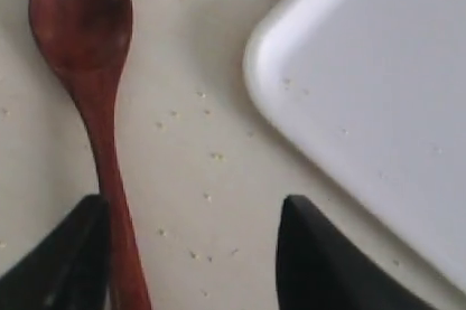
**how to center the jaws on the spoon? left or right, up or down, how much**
left 1.9 in, then up 1.0 in

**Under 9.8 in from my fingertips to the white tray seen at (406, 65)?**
yep

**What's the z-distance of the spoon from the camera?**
approximately 8.9 in

